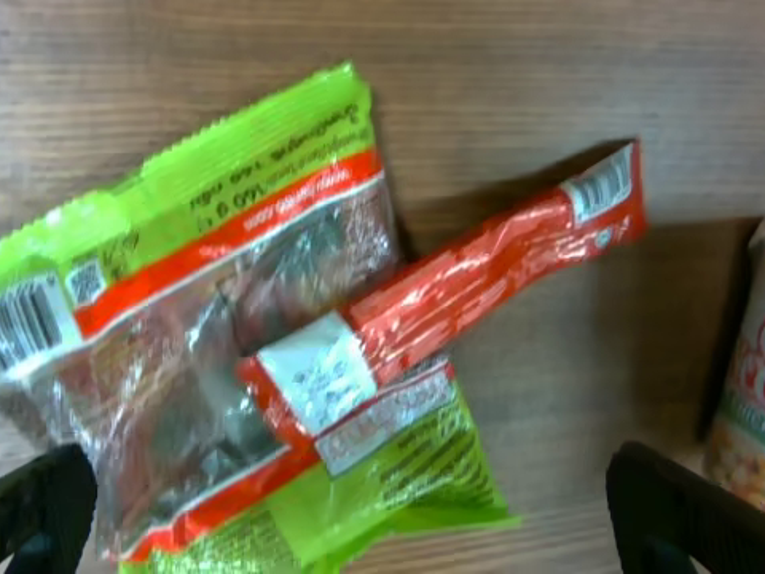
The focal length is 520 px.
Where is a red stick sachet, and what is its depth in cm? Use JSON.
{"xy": [314, 373], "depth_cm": 14.5}
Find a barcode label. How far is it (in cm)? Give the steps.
Pixel: (598, 190)
Edges: (594, 167), (616, 204)
Size in the image = √((616 − 594)² + (204 − 167)²) = 43 px
Physical size ≈ 1.4 cm
Distance = focal length × physical size / size in the image = 520 × 1.4 / 43 = 16.9 cm
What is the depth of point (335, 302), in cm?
15.7
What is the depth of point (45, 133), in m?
0.14
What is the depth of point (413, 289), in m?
0.15
